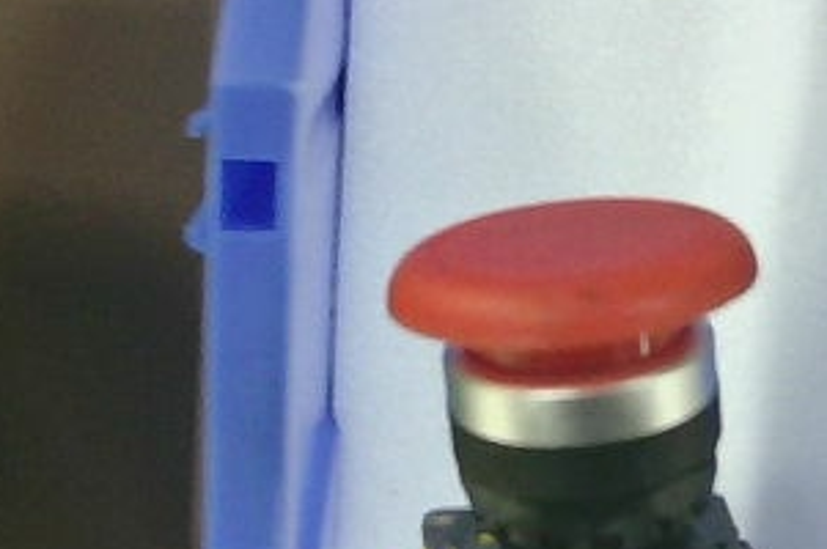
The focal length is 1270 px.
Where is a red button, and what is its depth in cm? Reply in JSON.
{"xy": [592, 281], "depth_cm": 13.0}
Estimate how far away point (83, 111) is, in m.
0.299
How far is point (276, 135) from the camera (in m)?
0.184
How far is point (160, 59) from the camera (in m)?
0.297
